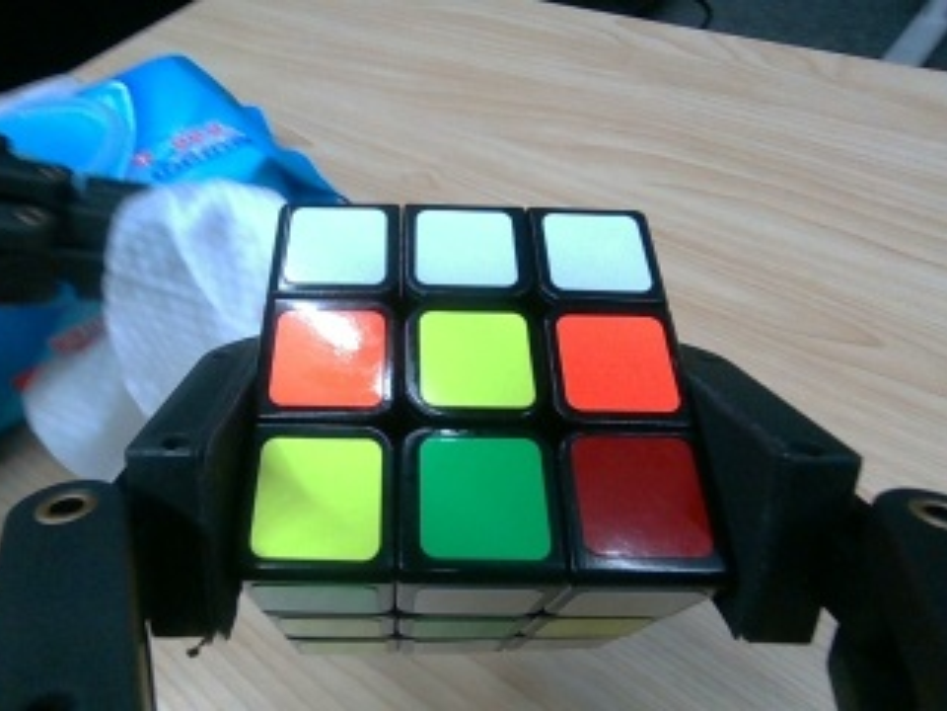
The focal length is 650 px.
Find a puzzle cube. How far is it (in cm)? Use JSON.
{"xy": [474, 398], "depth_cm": 7.2}
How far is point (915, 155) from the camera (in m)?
0.28
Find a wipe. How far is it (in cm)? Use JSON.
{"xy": [187, 294], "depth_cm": 14.0}
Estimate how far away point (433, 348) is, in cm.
7.6
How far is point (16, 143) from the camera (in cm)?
25.4
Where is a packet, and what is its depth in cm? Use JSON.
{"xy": [152, 128], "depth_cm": 25.2}
